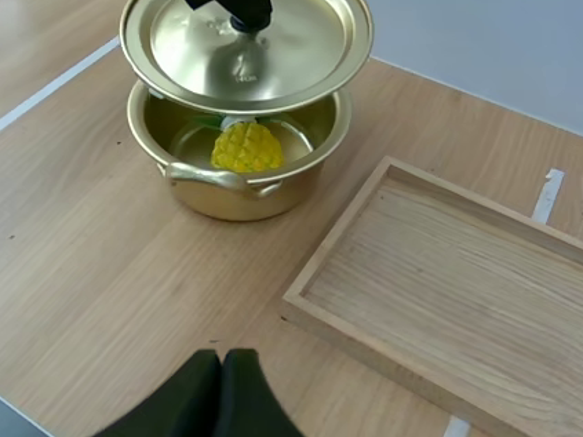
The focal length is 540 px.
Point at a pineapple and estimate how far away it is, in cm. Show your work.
Pixel: (246, 149)
Opposite edges: (215, 144), (282, 149)
Apparent span = sqrt((282 - 215)^2 + (149 - 144)^2) = 67 px
True span: about 5.0 cm
Depth = focal length * true span / apparent span = 540 * 5.0 / 67 = 40.3 cm
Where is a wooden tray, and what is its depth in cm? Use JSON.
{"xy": [579, 356], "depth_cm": 34.9}
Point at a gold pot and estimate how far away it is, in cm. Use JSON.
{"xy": [168, 128], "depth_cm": 43.4}
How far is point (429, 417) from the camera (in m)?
0.329
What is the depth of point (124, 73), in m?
0.529
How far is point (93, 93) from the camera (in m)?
0.509
